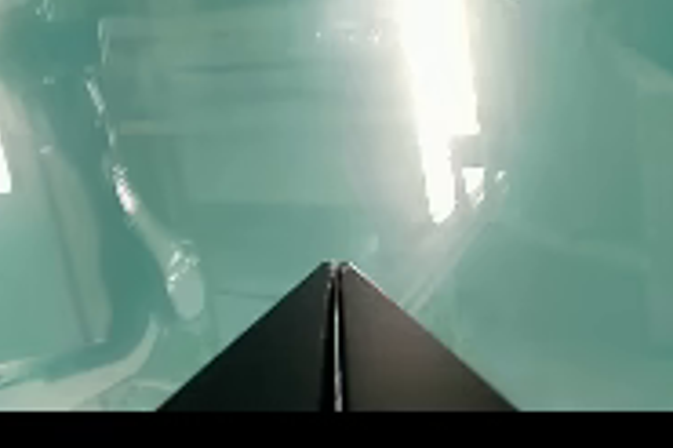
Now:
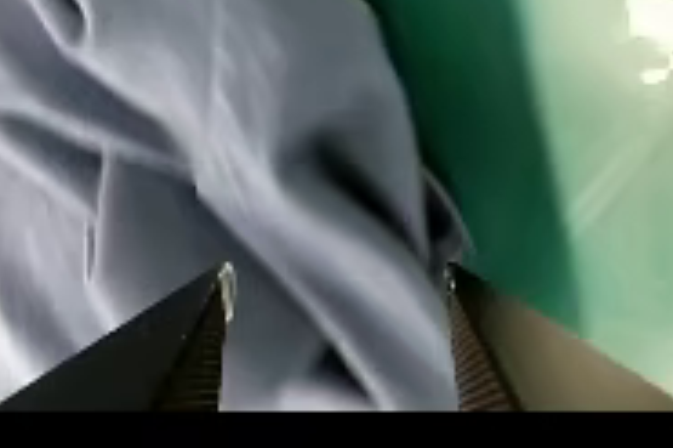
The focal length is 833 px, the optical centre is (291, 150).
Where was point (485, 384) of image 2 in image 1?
on the gripper
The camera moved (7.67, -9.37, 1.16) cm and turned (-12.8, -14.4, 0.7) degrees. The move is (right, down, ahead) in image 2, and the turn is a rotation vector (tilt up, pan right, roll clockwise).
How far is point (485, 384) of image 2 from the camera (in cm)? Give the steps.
Same point in image 1: it moves with the camera, so can't triangulate
Estimated depth ≈ 16.1 cm
